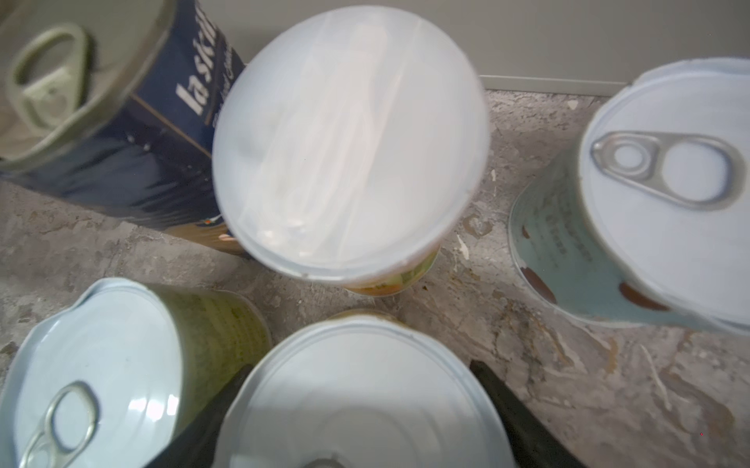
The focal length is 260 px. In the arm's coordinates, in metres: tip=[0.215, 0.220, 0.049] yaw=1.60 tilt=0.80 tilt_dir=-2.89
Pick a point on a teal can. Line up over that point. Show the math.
Teal can: pixel (568, 250)
Going straight down, the gripper lands at: (353, 378)
Gap right in the image ≈ 0.074 m
Gap up in the image ≈ 0.038 m
Image right, in the arm's axes = (cos(yaw), sin(yaw)) = (cos(1.60), sin(1.60)) = (-0.029, 1.000)
Image up, in the arm's axes = (-sin(yaw), cos(yaw)) = (-1.000, -0.029)
Move = gap right × image right + gap up × image up = 0.074 × (-0.029, 1.000) + 0.038 × (-1.000, -0.029) = (-0.040, 0.073) m
New position = tip + move = (0.215, 0.220) + (-0.040, 0.073) = (0.175, 0.293) m
Length of the move = √((-0.040)² + 0.073²) = 0.083 m
Lined up to begin with (within 0.02 m)? 0.083 ≥ 0.02, so no
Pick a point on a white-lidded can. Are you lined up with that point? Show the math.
White-lidded can: pixel (349, 141)
Going straight down, the gripper lands at: (353, 378)
Gap right in the image ≈ 0.010 m
Gap up in the image ≈ 0.058 m
Image right, in the arm's axes = (cos(yaw), sin(yaw)) = (cos(1.60), sin(1.60)) = (-0.029, 1.000)
Image up, in the arm's axes = (-sin(yaw), cos(yaw)) = (-1.000, -0.029)
Move = gap right × image right + gap up × image up = 0.010 × (-0.029, 1.000) + 0.058 × (-1.000, -0.029) = (-0.058, 0.008) m
New position = tip + move = (0.215, 0.220) + (-0.058, 0.008) = (0.157, 0.228) m
Length of the move = √((-0.058)² + 0.008²) = 0.059 m
Lined up (within 0.02 m)? 0.059 ≥ 0.02, so no
